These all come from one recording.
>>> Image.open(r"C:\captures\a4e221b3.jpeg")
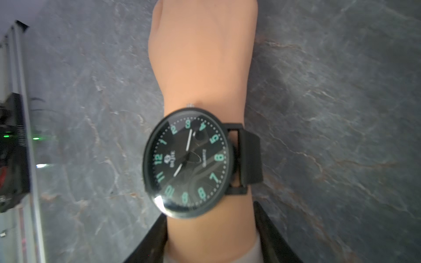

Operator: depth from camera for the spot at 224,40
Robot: Approximately 92 mm
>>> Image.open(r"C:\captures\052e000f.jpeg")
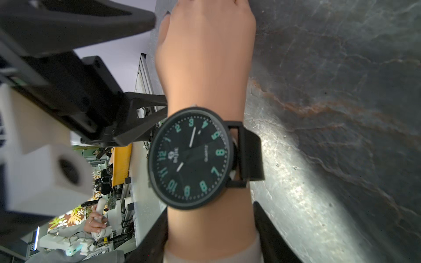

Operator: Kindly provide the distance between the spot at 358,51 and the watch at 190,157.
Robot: Approximately 115 mm
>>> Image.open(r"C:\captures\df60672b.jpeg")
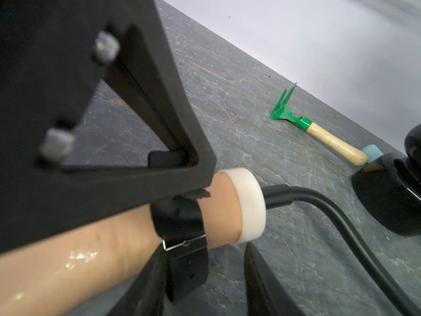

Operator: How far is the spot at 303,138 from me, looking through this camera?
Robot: Approximately 287 mm
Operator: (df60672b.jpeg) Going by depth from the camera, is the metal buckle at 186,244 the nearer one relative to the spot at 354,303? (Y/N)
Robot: Y
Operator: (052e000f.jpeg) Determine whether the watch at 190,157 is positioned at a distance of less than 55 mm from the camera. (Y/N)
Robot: N
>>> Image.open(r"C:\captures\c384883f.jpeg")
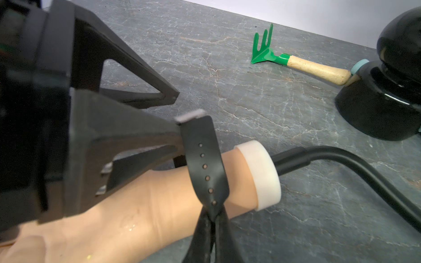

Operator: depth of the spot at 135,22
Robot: Approximately 365 mm
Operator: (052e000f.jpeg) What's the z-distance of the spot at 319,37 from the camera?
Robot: Approximately 103 mm
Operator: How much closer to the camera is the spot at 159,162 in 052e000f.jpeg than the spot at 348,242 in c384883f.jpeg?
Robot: 50 mm
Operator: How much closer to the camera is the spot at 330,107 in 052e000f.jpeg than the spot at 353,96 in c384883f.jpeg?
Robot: 91 mm
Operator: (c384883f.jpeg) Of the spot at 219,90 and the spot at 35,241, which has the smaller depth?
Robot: The spot at 35,241
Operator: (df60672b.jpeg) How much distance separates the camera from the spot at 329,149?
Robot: Approximately 295 mm
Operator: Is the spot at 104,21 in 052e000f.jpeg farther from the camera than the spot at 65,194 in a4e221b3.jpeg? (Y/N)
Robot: N
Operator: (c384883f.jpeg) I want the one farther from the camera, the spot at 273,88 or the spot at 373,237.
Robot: The spot at 273,88
